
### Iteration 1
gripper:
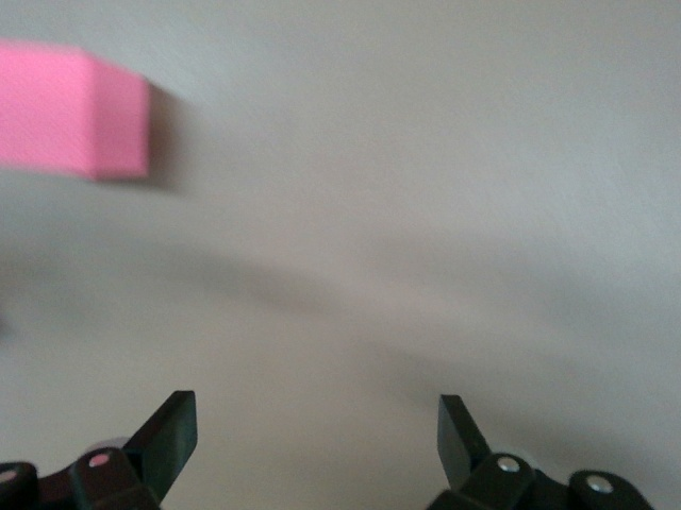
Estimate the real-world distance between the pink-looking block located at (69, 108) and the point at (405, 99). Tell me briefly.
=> approx 7.4 inches

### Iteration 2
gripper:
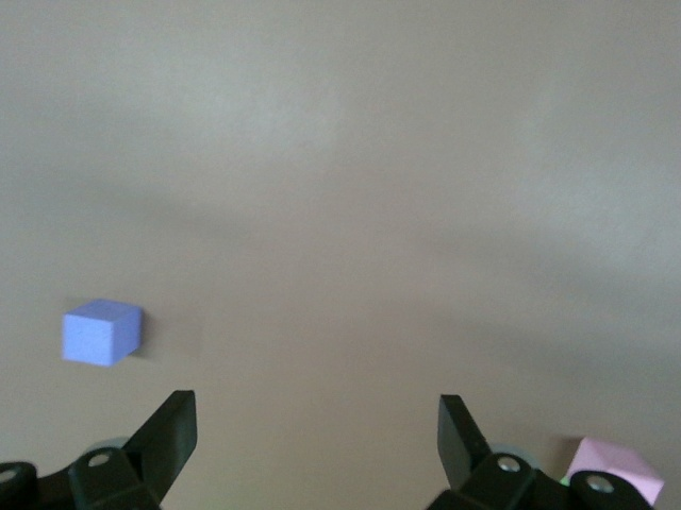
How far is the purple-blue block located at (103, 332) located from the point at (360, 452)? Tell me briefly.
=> Somewhere around 14.0 inches.
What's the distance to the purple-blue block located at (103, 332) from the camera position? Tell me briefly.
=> 18.9 inches.
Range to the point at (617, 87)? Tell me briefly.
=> 16.9 inches from the camera.
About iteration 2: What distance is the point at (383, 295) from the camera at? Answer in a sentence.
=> The point at (383, 295) sits about 19.6 inches away.
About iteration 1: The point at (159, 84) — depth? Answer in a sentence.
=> That's 10.3 inches.
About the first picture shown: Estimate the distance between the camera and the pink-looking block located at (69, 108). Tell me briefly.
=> 8.2 inches.
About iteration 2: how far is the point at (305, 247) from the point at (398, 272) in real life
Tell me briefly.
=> Roughly 4.5 inches in a straight line.
